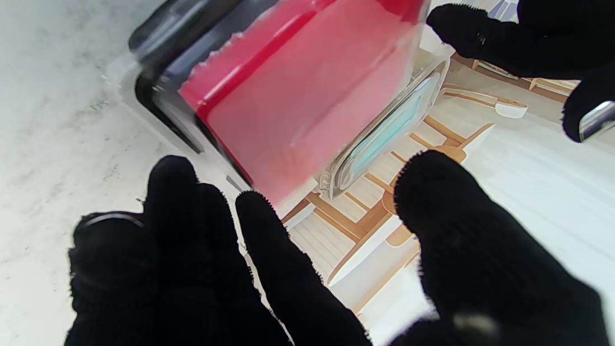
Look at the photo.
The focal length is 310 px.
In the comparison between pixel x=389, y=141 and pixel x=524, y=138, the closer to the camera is pixel x=389, y=141.
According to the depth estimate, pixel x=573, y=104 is 0.129 m from the camera.
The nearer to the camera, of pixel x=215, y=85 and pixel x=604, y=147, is pixel x=215, y=85.
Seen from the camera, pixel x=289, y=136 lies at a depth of 0.148 m.
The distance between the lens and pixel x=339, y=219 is 0.519 m.
